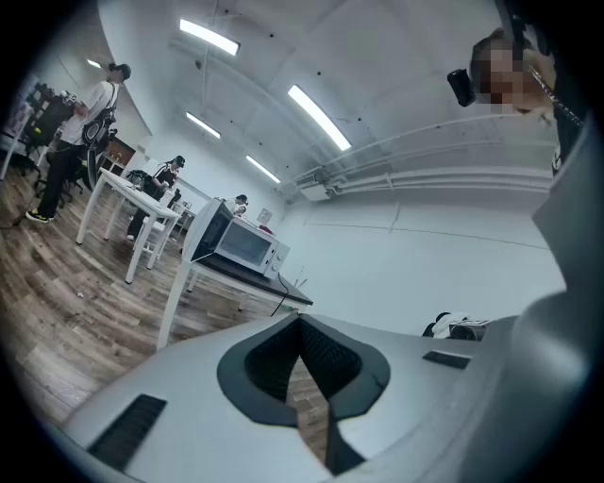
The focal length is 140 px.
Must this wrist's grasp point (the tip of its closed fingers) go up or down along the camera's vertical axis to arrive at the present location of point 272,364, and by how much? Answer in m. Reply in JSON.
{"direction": "down", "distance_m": 0.020}

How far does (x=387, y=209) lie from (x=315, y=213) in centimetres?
209.0

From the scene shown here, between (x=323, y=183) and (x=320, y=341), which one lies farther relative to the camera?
(x=323, y=183)

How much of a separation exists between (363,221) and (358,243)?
519 millimetres

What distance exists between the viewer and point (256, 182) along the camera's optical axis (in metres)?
4.78

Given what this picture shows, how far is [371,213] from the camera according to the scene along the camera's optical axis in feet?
8.69

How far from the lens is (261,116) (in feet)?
8.79

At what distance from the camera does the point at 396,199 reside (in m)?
2.35

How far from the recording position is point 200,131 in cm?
337.8

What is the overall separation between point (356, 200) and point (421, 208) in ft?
4.82

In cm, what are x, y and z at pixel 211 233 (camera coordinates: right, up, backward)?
(-39.0, 4.0, -55.6)

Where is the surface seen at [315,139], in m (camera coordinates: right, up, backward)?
(0.290, 2.219, -2.651)

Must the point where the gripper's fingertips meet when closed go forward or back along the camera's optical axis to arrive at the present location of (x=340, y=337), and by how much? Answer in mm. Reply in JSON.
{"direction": "back", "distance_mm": 41}

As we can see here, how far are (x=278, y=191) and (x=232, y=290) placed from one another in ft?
13.38

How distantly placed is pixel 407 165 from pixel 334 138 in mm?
1587

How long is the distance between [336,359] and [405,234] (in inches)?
97.99

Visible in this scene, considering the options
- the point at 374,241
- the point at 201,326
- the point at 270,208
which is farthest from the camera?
the point at 270,208

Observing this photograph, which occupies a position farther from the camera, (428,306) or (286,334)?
(428,306)

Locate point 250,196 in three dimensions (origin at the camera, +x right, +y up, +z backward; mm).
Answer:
(-1829, 1637, -4770)

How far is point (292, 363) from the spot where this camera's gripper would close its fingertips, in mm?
47

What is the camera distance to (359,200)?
3084mm

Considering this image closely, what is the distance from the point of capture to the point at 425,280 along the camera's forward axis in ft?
4.79

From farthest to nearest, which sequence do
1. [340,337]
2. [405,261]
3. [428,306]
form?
[405,261] → [428,306] → [340,337]

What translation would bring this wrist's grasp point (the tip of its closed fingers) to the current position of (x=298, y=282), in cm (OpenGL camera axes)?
(-8.4, -84.7, -302.6)

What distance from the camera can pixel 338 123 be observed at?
7.107 ft

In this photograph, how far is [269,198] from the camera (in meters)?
5.17

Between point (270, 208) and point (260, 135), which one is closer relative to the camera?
point (260, 135)
